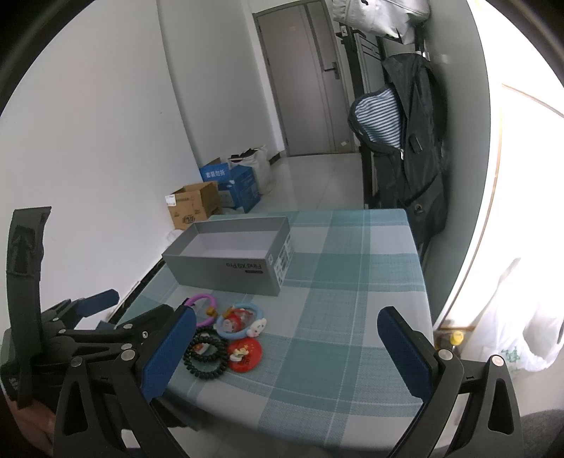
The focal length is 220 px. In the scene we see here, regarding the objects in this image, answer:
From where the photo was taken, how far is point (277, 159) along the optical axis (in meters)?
2.538

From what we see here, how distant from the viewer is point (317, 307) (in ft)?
0.808

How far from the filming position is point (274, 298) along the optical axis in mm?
272

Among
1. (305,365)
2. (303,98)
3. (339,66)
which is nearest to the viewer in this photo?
(305,365)

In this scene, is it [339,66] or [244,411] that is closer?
[244,411]

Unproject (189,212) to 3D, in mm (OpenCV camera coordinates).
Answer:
(-517, -167, 1061)

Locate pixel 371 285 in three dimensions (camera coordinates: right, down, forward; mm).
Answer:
(104, 51, 253)

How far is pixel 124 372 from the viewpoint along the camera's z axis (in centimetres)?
4.8

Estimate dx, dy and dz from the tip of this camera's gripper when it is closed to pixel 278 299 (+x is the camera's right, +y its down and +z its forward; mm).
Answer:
(-13, 34, 140)

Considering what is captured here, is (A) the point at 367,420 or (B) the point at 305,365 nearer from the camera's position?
(A) the point at 367,420

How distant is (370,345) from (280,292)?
0.135 m

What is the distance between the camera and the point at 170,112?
3.331 ft

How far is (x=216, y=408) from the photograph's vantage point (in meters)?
0.158

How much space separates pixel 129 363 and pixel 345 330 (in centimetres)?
20.3

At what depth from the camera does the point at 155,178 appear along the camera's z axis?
1.020 m

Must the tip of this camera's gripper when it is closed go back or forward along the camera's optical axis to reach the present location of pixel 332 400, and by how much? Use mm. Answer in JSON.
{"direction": "forward", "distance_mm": 23}

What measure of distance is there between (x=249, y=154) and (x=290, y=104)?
1.184 metres

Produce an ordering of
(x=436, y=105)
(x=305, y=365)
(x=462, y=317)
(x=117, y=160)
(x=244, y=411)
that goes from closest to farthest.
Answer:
(x=244, y=411)
(x=305, y=365)
(x=436, y=105)
(x=462, y=317)
(x=117, y=160)

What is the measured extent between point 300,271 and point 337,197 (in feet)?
3.933

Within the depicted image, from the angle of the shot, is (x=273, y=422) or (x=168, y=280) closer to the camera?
(x=273, y=422)

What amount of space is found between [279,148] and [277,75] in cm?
94.6

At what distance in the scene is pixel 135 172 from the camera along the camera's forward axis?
35.16 inches

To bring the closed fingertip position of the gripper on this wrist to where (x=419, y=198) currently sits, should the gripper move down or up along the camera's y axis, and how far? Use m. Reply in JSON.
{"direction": "up", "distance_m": 0.132}

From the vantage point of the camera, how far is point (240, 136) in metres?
1.777

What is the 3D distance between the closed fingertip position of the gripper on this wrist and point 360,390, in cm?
11.6

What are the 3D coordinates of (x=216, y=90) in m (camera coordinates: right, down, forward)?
(-0.575, -1.260, 1.380)

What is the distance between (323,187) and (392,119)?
1.231m
